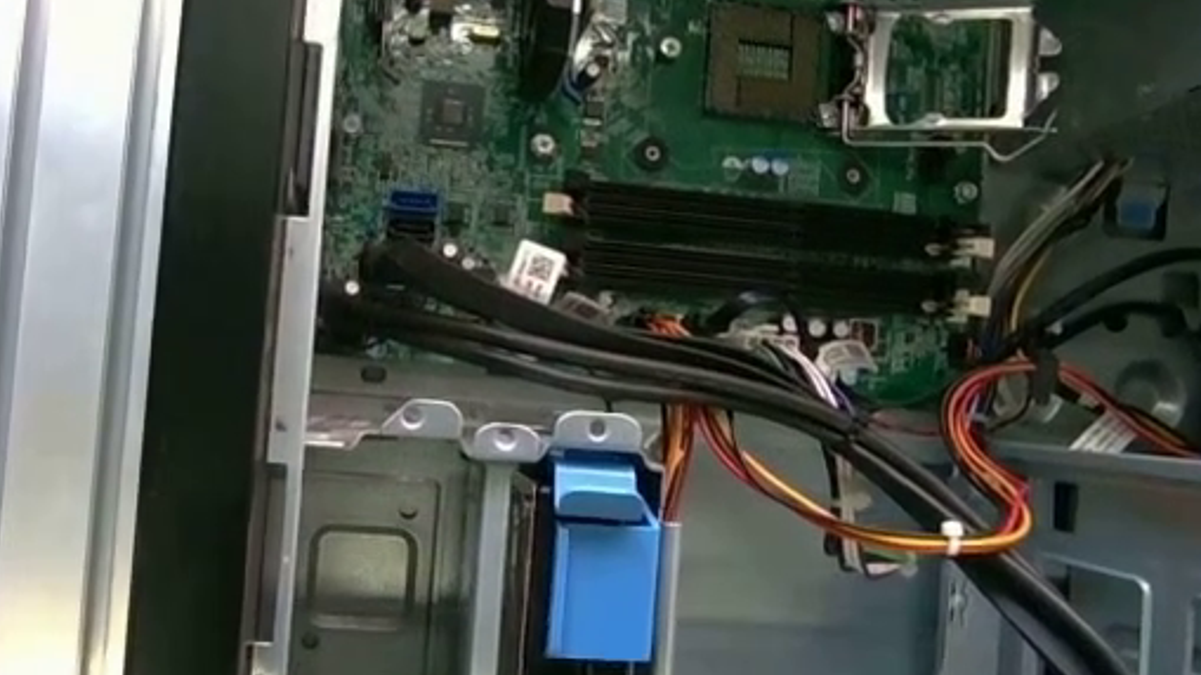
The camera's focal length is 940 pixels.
How long is the separate blue bracket at its longest point in centimeters? Digits only.

4.0

For a 1 cm opening, is the separate blue bracket narrow enough? (yes/no)

No

Give me the range from the camera to the separate blue bracket. Give it in centimeters. Digits only.

18.3

